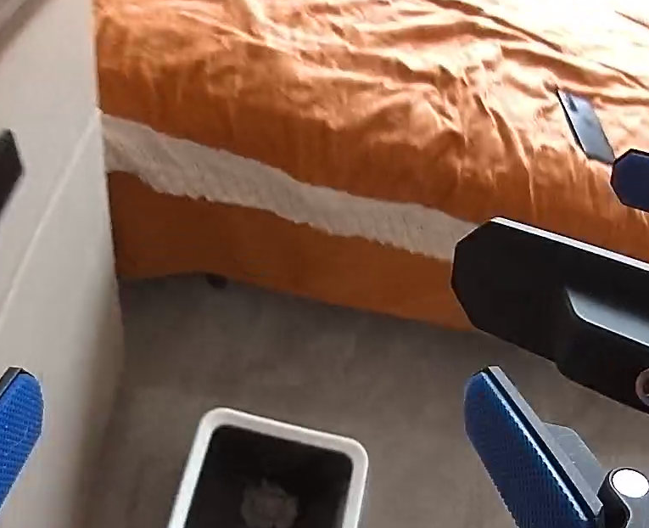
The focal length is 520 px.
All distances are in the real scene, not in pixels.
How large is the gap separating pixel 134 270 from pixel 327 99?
1.443 ft

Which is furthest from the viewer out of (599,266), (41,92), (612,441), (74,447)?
(612,441)

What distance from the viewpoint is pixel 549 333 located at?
0.07 meters

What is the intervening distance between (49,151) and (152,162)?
32.4 cm

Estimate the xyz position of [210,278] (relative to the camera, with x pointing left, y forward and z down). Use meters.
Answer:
(0.224, 1.017, 0.030)

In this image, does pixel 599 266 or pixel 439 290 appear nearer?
pixel 599 266

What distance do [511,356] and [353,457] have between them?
24.80 inches

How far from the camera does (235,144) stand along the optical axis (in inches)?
23.62

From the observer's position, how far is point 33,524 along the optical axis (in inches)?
15.55

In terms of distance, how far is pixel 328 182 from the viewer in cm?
63.7

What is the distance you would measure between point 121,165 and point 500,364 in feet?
2.85

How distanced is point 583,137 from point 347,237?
411 mm

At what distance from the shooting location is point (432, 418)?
0.98 m

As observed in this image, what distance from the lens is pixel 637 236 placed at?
69.0 centimetres

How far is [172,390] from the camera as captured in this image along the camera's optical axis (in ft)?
2.88

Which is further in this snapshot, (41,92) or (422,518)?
(422,518)

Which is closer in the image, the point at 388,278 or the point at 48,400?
the point at 48,400

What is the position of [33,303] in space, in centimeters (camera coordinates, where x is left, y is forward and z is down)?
(20.0, 32.1, 3.0)

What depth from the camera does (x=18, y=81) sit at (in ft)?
0.72

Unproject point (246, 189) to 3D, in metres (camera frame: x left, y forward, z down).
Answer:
(0.098, 0.651, -0.094)

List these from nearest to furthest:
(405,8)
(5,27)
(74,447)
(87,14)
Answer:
(5,27) → (87,14) → (74,447) → (405,8)

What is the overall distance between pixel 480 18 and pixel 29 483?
951 millimetres

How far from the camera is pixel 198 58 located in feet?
1.88
